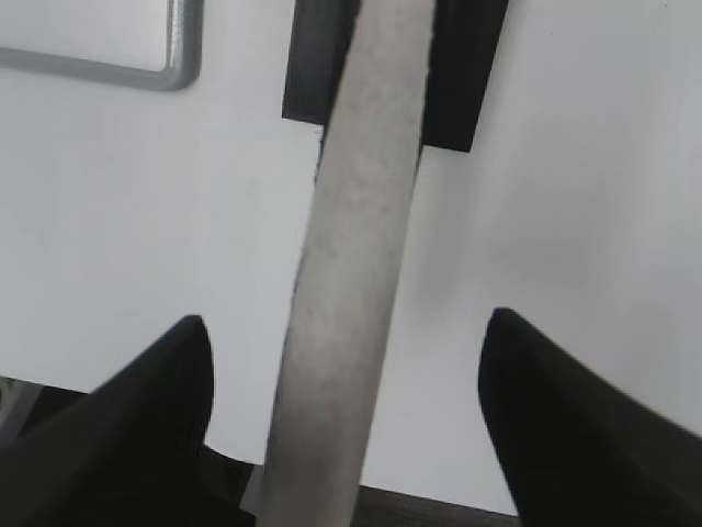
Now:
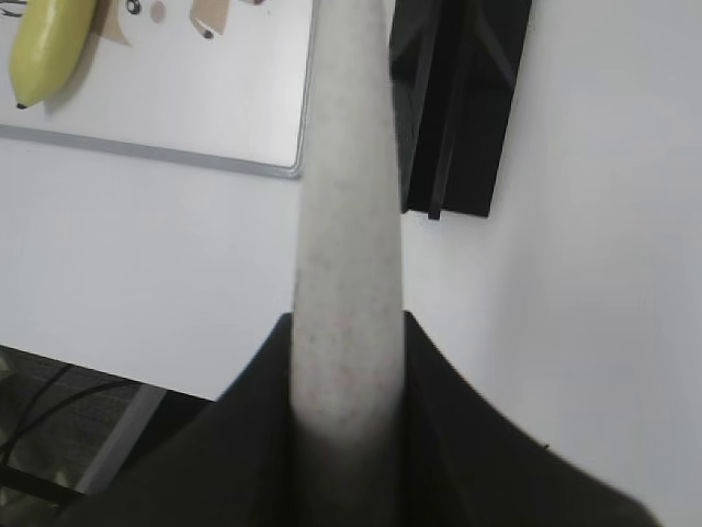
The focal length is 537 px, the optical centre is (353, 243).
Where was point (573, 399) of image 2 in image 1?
hidden
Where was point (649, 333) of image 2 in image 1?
[680, 303]
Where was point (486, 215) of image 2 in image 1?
[468, 151]
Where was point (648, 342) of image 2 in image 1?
[677, 314]
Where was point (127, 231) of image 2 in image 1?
out of view
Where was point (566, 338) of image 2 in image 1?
[568, 312]
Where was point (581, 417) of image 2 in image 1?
hidden
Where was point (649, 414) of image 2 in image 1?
[663, 398]
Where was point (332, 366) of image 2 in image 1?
moved
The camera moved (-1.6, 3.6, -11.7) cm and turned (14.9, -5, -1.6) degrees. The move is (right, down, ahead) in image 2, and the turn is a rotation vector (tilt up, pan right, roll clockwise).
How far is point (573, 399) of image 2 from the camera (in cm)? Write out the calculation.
Match in image 1: hidden, so can't triangulate
Depth ≈ 34.3 cm
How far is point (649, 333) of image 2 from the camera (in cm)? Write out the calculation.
Match in image 1: (680, 303)
Lens distortion: small
With the camera's turn undone = (680, 303) rotated by (-14.9, 5, 1.6) degrees = (771, 473)
Parallax in y = 473 - 333 = 140 px
Pixels from centre = 473 - 243 = 230 px
Depth = (focal length × move down - pixels from centre × move ahead) / parallax = (537 × 3.6 - 230 × (-11.7)) / 140 = (1933.2 - (-2691)) / 140 = 4624.2 / 140 = 33.0 cm
